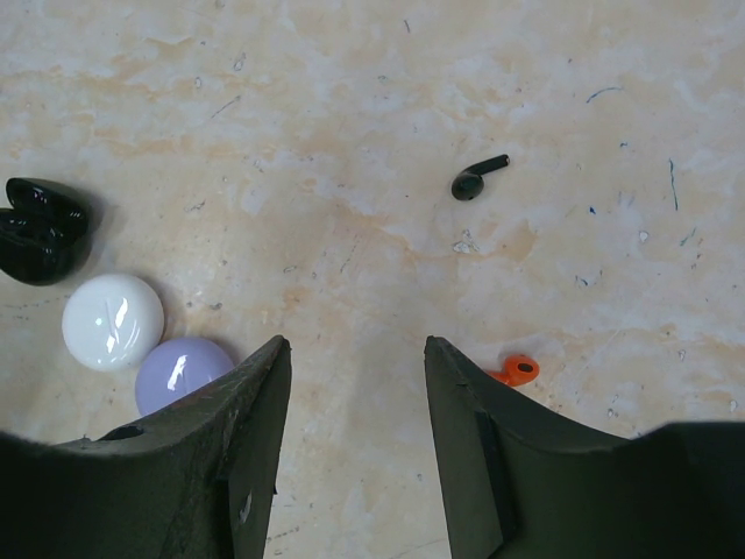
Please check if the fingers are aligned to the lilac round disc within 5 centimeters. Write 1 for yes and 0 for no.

0

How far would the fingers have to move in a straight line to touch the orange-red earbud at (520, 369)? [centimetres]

About 9.1 centimeters

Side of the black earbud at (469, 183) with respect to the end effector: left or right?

Right

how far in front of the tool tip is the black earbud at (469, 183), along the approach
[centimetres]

About 9.1 centimeters

